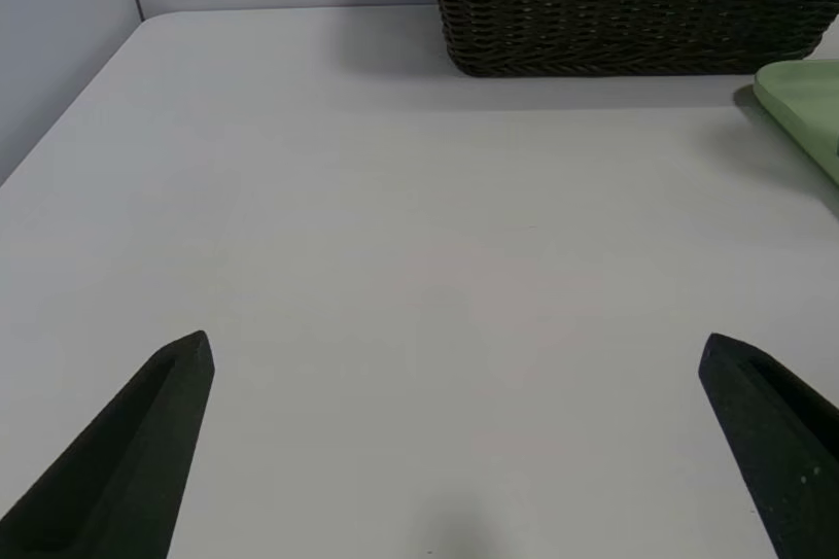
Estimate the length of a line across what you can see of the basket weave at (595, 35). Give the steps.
Real size: about 23.2 cm
Edge pixels: (446, 35), (820, 35)
Apparent size = 820 - 446 = 374 px
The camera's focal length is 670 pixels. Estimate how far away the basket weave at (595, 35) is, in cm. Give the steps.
Depth = focal length * real size / apparent size = 670 * 23.2 / 374 = 41.6 cm
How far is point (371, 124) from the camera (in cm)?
39.9
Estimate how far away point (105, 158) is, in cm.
38.1
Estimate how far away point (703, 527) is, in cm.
19.8
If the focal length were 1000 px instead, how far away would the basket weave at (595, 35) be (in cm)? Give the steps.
Depth = focal length * real size / apparent size = 1000 * 23.2 / 374 = 62.0 cm
